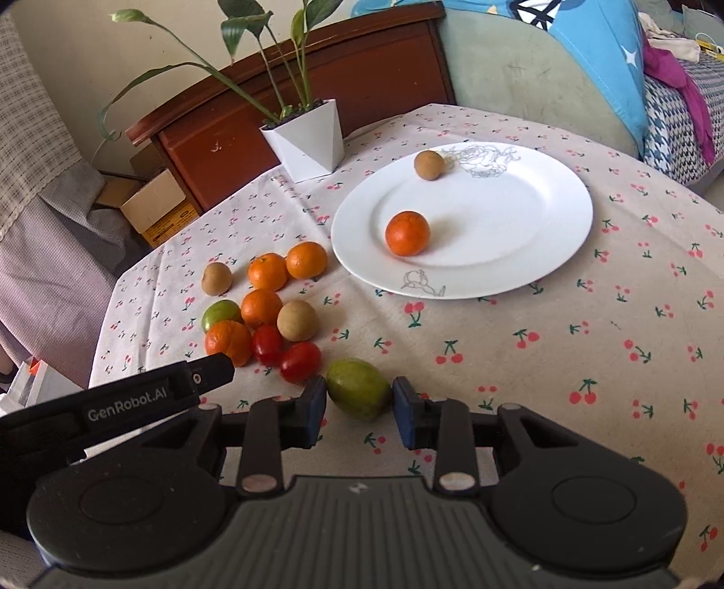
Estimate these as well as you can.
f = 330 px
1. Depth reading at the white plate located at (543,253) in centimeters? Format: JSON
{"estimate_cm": 18.2}
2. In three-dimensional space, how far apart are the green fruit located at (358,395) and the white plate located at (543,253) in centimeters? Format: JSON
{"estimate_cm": 14.1}
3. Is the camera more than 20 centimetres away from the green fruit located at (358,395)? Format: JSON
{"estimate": false}
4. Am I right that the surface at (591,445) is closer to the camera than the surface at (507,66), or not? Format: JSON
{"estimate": true}
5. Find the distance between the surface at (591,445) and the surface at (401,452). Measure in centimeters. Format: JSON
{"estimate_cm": 10.2}
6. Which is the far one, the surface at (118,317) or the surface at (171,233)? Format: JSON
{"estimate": "surface at (171,233)"}
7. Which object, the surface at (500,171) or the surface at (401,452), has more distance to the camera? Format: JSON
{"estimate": "surface at (500,171)"}
